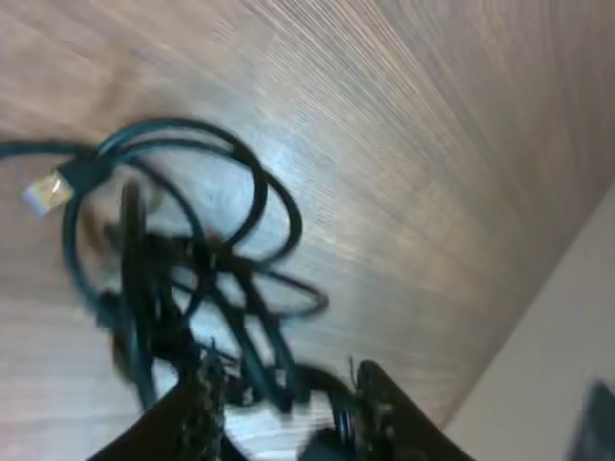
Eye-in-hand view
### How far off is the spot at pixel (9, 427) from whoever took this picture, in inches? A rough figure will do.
9 in

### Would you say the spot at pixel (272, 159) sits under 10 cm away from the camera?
no

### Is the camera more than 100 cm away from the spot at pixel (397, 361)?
no

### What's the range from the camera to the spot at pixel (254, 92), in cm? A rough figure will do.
23 cm

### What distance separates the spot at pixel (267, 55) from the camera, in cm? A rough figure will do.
22 cm

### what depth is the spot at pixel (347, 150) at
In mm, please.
293 mm

